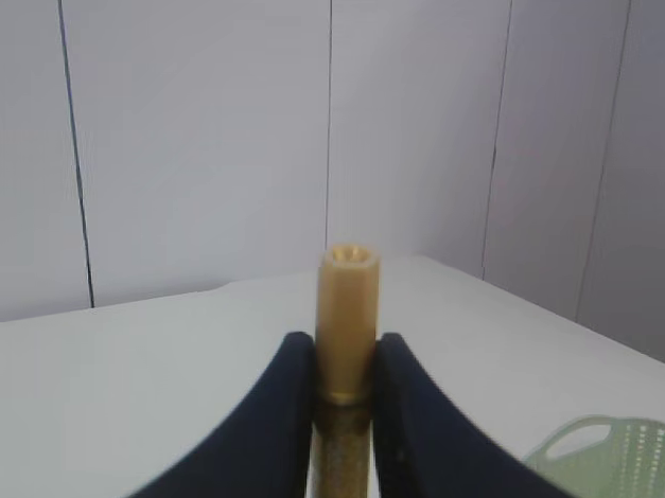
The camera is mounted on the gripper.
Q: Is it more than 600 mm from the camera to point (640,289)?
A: yep
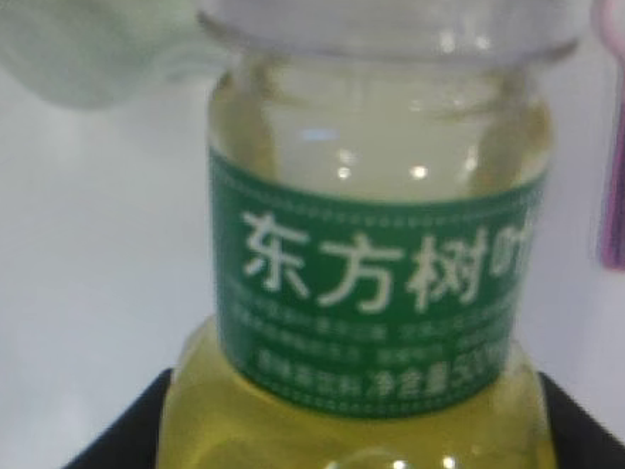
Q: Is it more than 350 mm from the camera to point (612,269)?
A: nope
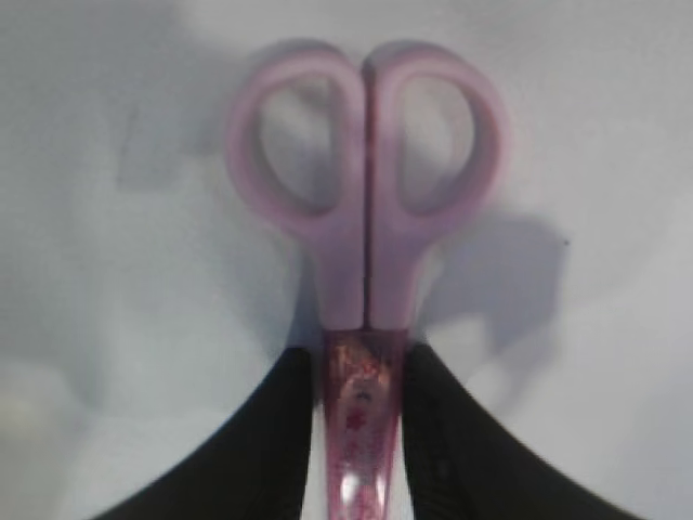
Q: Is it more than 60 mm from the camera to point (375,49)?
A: yep
